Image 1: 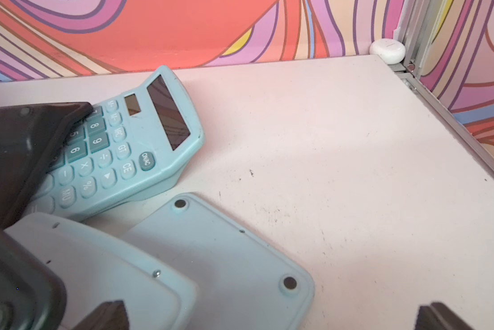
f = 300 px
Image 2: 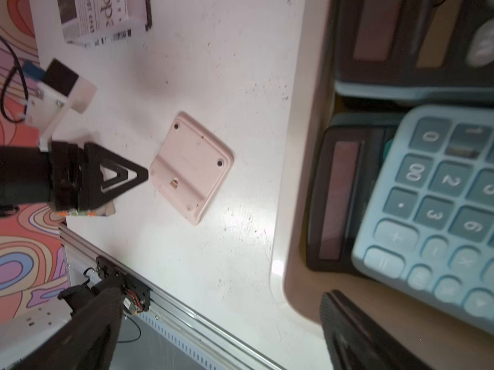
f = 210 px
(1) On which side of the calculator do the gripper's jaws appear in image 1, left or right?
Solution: right
